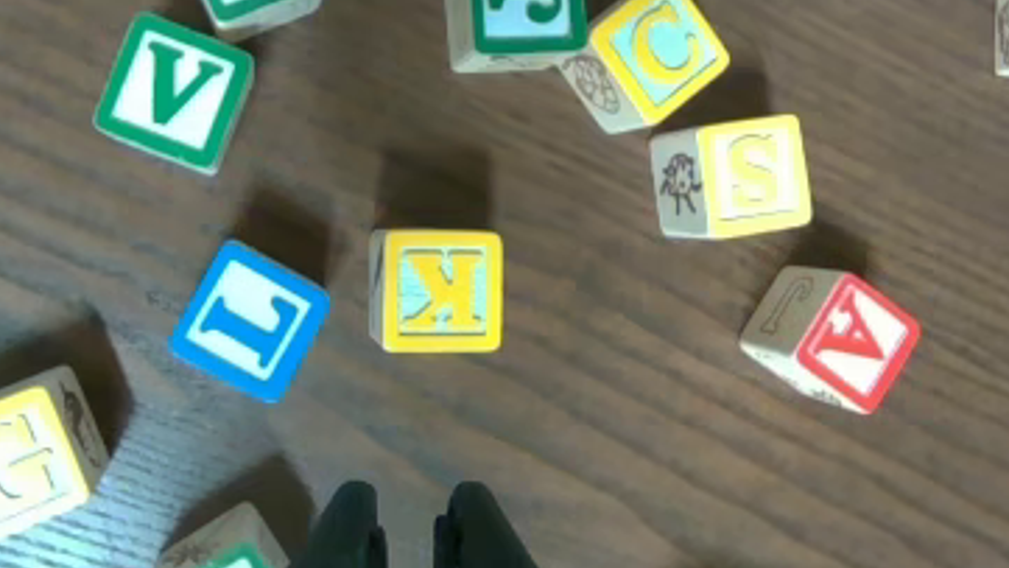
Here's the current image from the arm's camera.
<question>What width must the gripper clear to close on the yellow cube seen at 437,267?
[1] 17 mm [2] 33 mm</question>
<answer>[2] 33 mm</answer>
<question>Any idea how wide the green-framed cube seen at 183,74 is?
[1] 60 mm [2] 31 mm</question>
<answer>[2] 31 mm</answer>
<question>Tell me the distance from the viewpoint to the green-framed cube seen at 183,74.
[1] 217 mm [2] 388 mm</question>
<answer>[1] 217 mm</answer>
